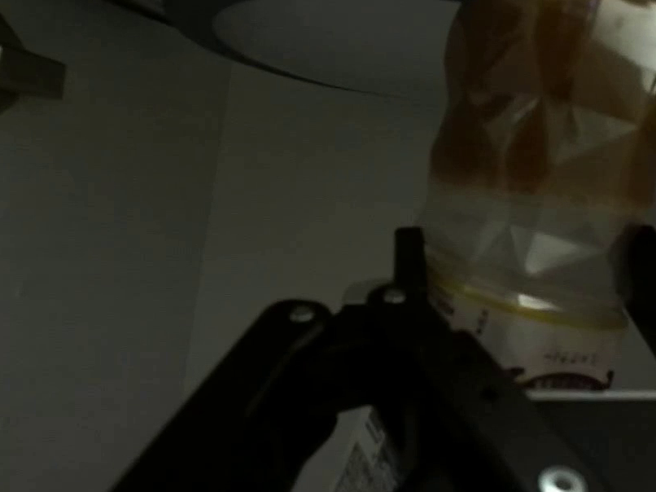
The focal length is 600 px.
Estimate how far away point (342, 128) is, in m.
0.453
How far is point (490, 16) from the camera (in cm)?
15.9
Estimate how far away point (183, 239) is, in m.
0.446
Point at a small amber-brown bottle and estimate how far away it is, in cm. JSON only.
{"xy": [568, 89], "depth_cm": 14.7}
